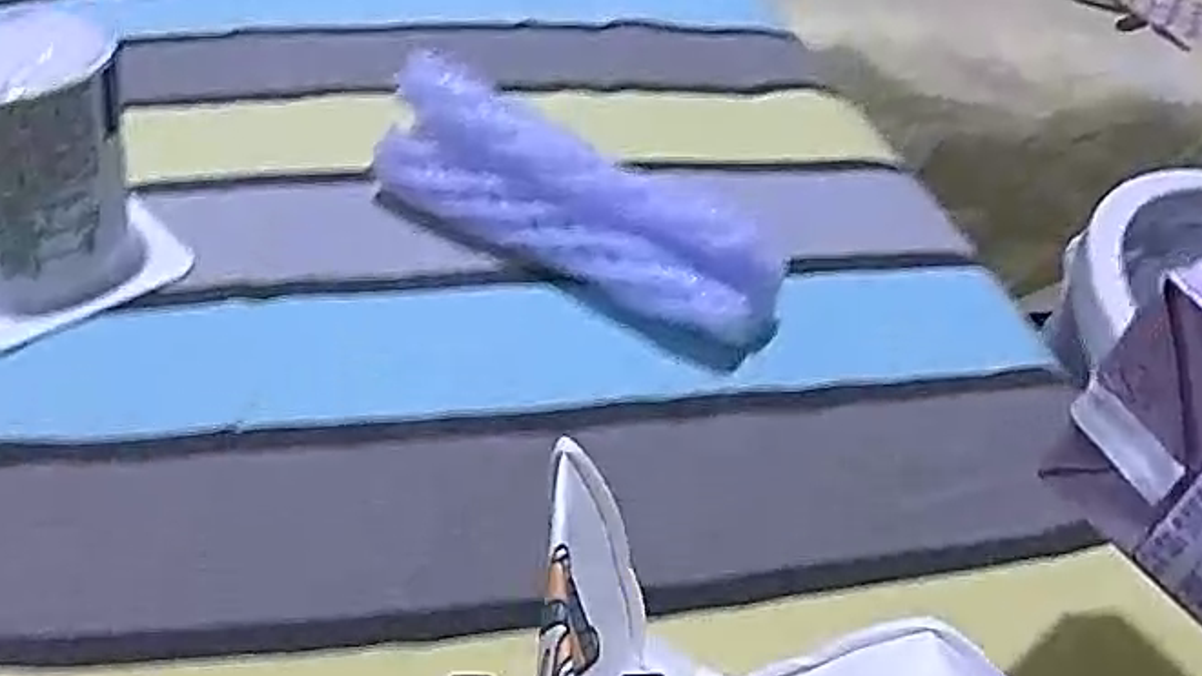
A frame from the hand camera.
Would a person facing the camera need to reach to their left to get the yogurt cup?
no

Tapping the yogurt cup on its left edge sends it which way, away from the centre or toward the centre of the image?
toward the centre

With 12 o'clock as straight ahead, which is closer to the direction of the bin at pixel <1181, 208> for a viewer at the camera looking where it looks: 3 o'clock or 9 o'clock?
3 o'clock

